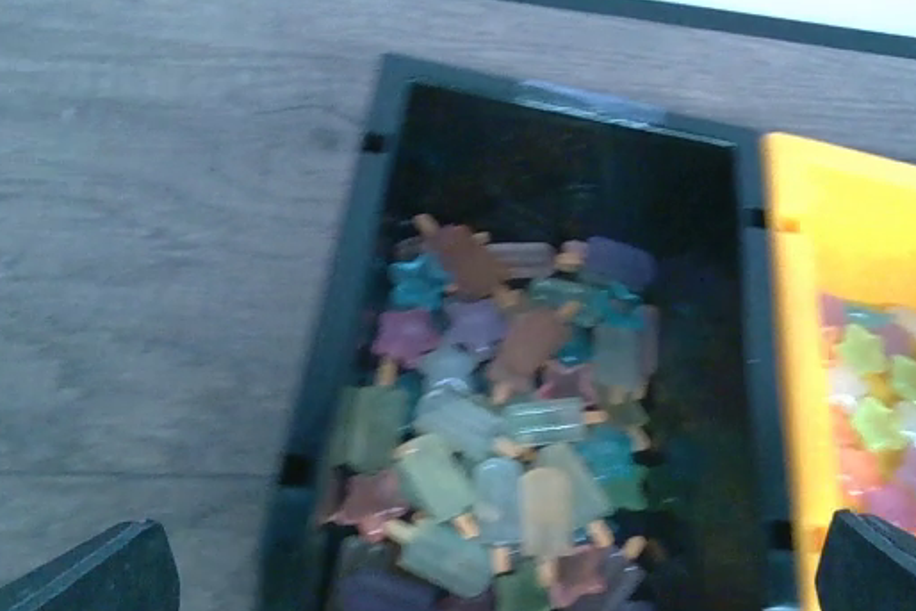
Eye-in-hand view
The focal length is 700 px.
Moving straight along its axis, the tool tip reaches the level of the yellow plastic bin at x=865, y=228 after 0.16 metres.
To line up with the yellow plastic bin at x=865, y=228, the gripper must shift right.
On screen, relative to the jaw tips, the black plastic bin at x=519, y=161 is higher.
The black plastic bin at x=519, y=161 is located 0.16 metres from the end effector's fingertips.
